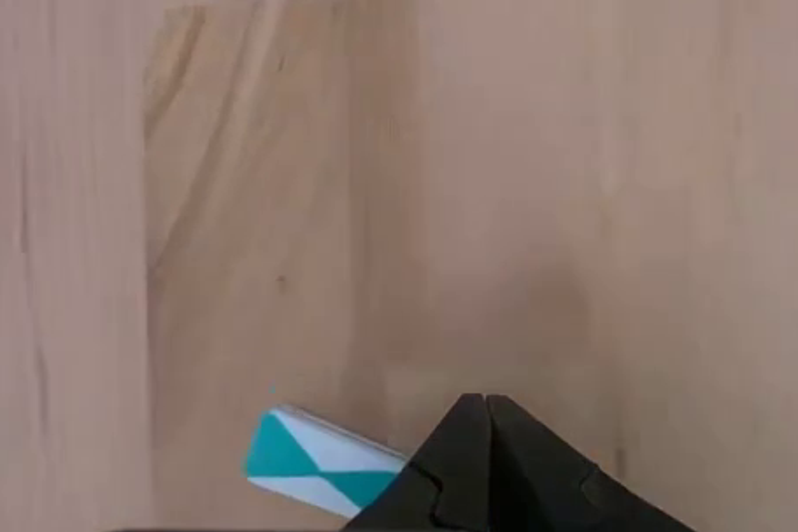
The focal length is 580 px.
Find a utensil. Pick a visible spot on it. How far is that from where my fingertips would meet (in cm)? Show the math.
Where the fingertips would meet: pixel (496, 418), depth: about 10.9 cm
Utensil: pixel (321, 460), depth: about 11.2 cm
Forward = object depth - fingertip depth = 11.2 - 10.9 = 0.3 cm
Right of the fingertips: about -3.4 cm
Down from the fingertips: about 0.9 cm
Total distance = sqrt(forward^2 + right^2 + down^2) = sqrt(0.3^2 + (-3.4)^2 + 0.9^2) = 3.5 cm
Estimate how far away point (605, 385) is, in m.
0.108
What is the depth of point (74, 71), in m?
0.123
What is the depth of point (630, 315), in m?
0.107
